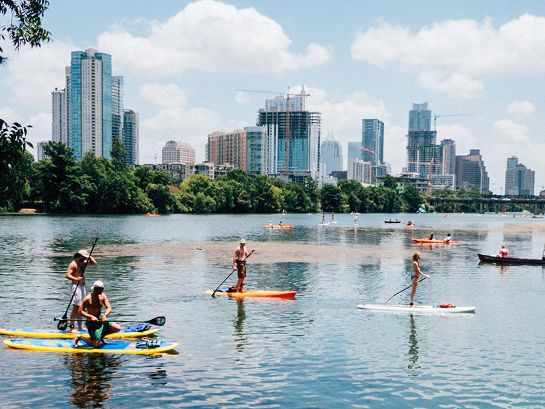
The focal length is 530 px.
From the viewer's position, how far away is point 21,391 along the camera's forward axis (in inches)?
552

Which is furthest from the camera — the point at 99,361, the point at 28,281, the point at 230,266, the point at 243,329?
the point at 230,266

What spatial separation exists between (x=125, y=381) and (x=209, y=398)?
2.75 metres

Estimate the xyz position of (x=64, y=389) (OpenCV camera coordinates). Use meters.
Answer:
(-5.53, 4.91, 14.30)

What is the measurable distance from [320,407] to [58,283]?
22433 millimetres

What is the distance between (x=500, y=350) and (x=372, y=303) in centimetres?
881

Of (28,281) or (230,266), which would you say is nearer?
(28,281)

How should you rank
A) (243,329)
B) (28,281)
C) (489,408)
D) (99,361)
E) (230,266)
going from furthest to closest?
(230,266)
(28,281)
(243,329)
(99,361)
(489,408)

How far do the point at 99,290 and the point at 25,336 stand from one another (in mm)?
3533

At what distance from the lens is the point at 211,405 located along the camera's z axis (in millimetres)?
13391

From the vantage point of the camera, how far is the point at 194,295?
28146 mm

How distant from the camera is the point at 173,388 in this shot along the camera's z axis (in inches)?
574

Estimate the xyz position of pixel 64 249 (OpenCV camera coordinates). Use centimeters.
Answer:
(-1962, 428, 5085)

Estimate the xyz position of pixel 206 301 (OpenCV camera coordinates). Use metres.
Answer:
(-3.25, 4.80, 26.55)

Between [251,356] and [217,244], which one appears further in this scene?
[217,244]

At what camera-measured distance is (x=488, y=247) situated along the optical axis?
6643 cm

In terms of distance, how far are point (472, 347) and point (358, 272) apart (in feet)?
65.5

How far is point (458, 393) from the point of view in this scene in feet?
47.6

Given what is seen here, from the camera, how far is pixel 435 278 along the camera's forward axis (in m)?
37.1

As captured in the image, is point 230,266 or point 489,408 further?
point 230,266

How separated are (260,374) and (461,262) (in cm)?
3568

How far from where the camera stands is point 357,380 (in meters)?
15.4

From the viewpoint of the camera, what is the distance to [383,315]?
2403 centimetres
